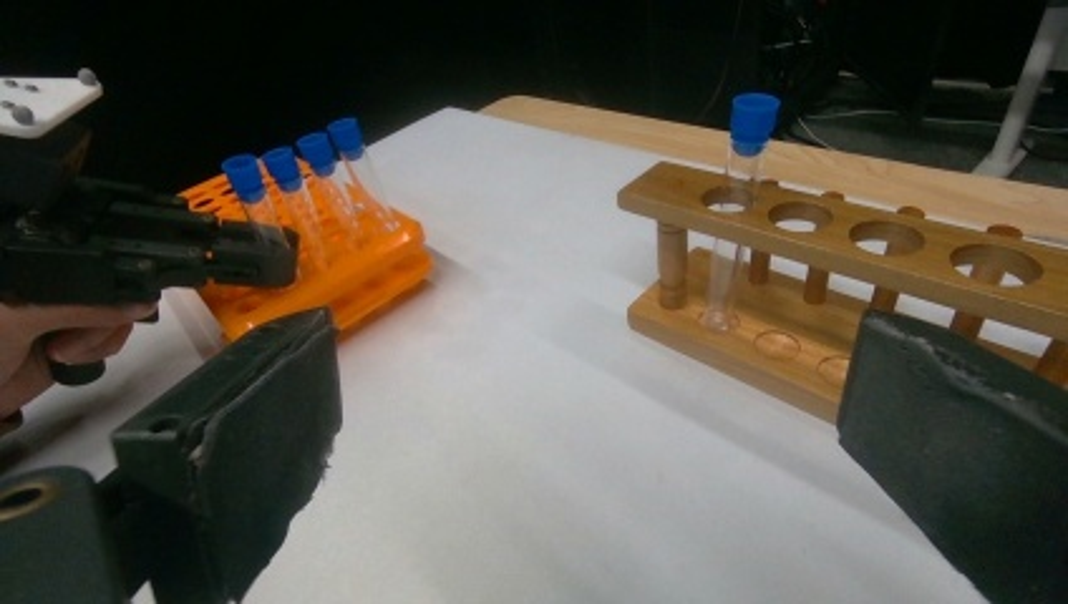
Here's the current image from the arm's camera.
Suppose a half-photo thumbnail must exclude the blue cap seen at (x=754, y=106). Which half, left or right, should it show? Left.
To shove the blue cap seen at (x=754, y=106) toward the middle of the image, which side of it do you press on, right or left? Right.
